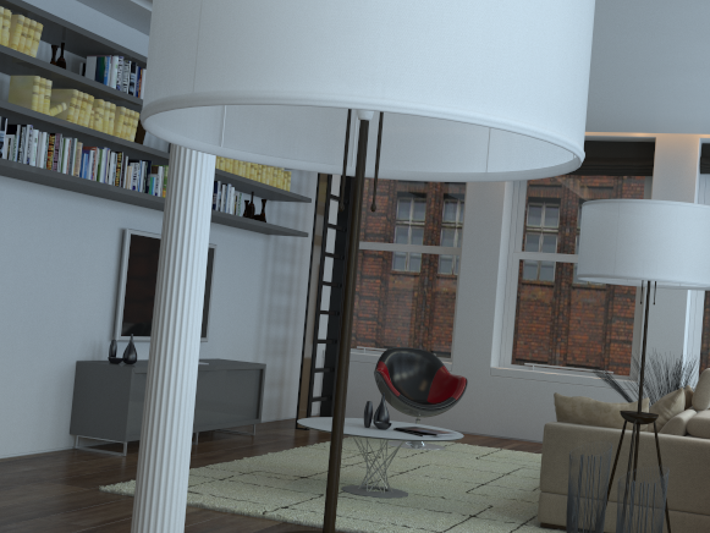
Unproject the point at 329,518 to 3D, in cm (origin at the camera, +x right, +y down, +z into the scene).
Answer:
(-4, 39, 170)

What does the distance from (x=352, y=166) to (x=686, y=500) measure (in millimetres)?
4175

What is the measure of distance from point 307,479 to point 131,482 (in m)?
1.17

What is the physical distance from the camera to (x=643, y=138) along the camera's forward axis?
407 inches

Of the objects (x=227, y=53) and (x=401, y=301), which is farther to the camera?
(x=401, y=301)

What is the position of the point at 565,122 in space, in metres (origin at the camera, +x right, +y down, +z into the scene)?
(0.30, -0.20, 1.53)

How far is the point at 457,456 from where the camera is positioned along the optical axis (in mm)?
8681

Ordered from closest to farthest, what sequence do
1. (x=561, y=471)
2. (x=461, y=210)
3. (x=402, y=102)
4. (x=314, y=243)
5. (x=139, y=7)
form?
1. (x=402, y=102)
2. (x=561, y=471)
3. (x=139, y=7)
4. (x=314, y=243)
5. (x=461, y=210)

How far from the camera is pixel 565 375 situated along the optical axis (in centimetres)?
1038

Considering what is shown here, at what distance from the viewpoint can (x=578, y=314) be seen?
422 inches

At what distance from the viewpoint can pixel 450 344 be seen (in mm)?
11178

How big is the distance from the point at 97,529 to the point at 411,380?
4788 mm

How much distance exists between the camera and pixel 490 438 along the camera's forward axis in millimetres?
10482

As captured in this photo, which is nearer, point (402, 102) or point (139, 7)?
point (402, 102)

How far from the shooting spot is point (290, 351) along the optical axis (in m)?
10.6

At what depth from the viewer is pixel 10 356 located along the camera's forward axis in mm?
6840

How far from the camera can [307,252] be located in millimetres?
10833

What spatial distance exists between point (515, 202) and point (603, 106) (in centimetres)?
212

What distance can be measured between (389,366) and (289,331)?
4.99 ft

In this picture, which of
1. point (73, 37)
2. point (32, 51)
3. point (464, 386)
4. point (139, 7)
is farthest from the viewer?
point (464, 386)

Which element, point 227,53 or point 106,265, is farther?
point 106,265

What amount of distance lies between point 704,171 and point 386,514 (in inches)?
230

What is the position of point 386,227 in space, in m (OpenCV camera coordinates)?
(0.34, -0.41, 11.57)
